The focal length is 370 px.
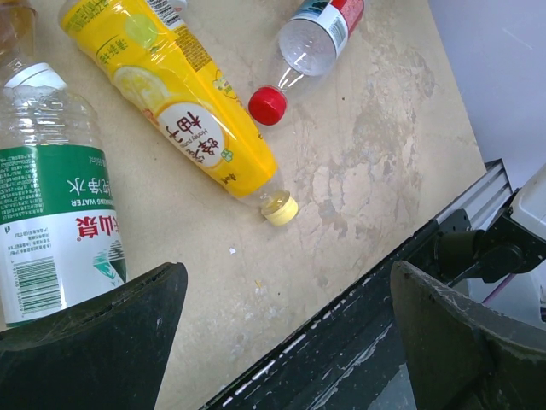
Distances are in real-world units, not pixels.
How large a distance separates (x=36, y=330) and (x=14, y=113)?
16.7 cm

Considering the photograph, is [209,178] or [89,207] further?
[209,178]

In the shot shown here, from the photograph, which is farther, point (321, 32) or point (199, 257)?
point (321, 32)

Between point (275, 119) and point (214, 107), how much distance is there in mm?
77

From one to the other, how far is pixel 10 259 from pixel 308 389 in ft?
0.864

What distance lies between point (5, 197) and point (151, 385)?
0.470ft

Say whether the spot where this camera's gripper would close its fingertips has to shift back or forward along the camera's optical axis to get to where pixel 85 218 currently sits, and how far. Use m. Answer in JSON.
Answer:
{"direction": "forward", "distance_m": 0.063}

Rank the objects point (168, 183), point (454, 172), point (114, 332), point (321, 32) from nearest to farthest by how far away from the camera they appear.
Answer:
1. point (114, 332)
2. point (168, 183)
3. point (321, 32)
4. point (454, 172)

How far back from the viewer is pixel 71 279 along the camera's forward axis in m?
0.202

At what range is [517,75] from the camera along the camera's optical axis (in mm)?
584

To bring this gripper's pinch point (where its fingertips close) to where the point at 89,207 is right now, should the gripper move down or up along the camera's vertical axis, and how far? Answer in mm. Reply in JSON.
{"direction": "up", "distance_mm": 24}

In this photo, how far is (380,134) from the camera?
47.5cm

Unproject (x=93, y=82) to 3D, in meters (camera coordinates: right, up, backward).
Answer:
(-0.134, 0.091, -0.287)

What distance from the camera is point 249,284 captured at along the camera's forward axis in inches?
13.01

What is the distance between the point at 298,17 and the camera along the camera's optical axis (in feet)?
1.169

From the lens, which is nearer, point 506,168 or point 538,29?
point 538,29

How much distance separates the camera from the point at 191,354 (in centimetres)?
29.3

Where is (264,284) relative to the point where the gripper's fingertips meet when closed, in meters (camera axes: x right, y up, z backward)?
(-0.013, -0.047, -0.192)

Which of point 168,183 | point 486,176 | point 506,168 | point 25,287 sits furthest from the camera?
point 506,168

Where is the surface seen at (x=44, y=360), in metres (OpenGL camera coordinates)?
(-0.042, -0.029, -0.071)

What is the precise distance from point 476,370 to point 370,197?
14.97 inches

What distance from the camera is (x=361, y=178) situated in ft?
1.439

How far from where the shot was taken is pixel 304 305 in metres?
0.361

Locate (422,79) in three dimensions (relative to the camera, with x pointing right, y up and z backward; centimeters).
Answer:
(23.5, 19.6, -55.8)

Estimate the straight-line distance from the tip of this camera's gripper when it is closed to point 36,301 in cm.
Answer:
13.8

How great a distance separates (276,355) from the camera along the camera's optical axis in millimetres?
332

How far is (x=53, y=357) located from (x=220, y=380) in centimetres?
25.6
